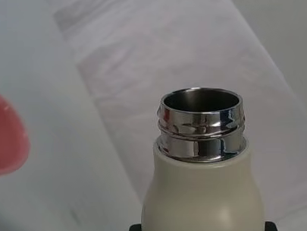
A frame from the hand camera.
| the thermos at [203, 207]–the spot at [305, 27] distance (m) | 0.757 |
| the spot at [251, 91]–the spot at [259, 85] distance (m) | 0.017 |
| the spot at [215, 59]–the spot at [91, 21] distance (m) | 0.293 |
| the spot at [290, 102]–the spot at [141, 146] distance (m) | 0.281 |
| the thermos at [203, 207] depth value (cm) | 13.6 |
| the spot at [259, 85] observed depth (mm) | 508 |
